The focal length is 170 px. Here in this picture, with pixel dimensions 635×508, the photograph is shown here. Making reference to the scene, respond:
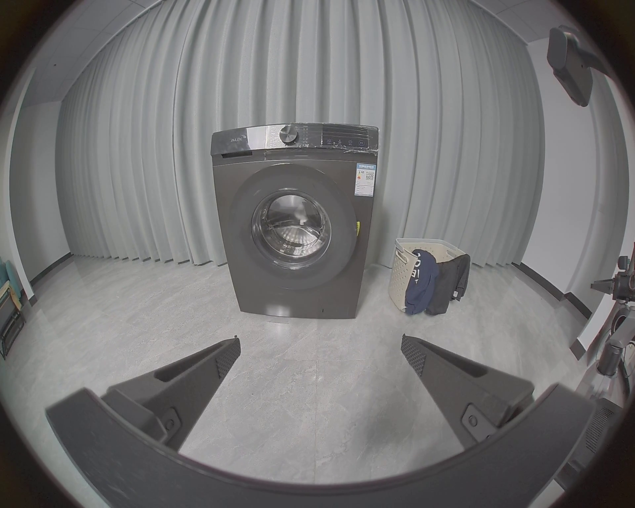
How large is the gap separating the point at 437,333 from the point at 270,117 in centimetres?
155.6

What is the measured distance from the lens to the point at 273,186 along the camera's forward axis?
1.797ft

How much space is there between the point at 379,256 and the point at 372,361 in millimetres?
869

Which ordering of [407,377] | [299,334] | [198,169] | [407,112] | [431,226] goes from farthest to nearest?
[431,226], [198,169], [407,112], [299,334], [407,377]

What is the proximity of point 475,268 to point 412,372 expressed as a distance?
1.44 m

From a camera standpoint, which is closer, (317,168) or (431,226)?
(317,168)

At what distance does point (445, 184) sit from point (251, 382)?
1.63 meters

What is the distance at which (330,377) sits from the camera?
0.57m

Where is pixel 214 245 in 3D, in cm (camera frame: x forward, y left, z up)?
(120.1, 78.9, 6.3)

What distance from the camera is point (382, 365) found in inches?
23.64

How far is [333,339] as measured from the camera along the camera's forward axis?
2.395ft

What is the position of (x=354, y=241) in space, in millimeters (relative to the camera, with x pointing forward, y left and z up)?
(595, -131, 41)

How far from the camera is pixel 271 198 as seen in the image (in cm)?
59.4

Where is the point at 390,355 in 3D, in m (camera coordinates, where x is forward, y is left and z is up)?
(0.643, -0.316, -0.440)

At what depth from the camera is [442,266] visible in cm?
72.2

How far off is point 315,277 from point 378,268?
816 millimetres

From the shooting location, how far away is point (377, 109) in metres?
0.83

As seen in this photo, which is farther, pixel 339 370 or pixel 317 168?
pixel 339 370

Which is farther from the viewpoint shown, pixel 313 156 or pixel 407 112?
pixel 407 112

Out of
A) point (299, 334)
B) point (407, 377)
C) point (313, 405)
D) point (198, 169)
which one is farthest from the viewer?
point (198, 169)

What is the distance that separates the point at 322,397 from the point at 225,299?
2.492 ft

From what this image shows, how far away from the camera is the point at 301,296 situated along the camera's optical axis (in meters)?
0.77

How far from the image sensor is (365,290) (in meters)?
1.07
